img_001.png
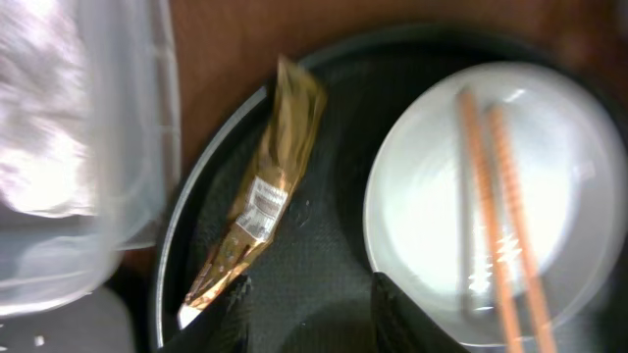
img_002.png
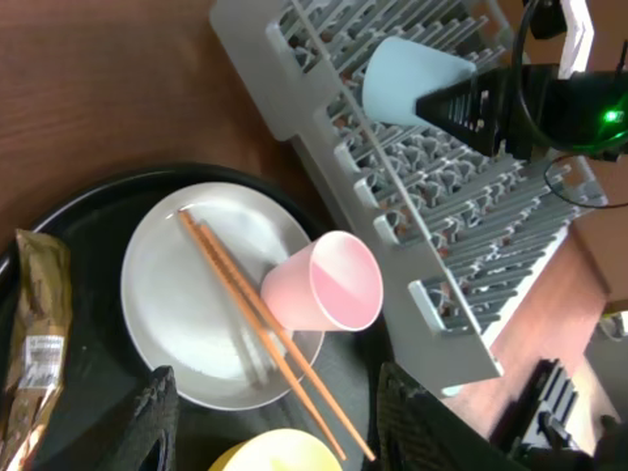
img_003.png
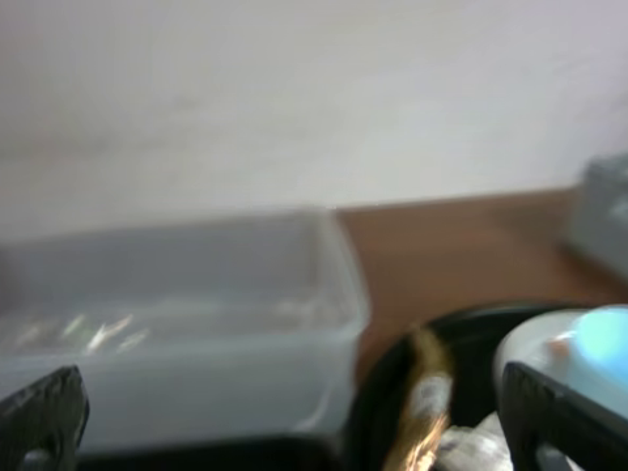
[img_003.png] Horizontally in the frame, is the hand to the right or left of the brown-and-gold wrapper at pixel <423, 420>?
Left
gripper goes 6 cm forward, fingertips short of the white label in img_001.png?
Yes
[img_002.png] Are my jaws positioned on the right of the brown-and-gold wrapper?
Yes
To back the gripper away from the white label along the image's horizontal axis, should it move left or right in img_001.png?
Right
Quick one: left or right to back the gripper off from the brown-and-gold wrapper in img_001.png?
Right
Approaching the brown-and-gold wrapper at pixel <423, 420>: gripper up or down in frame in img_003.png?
Down
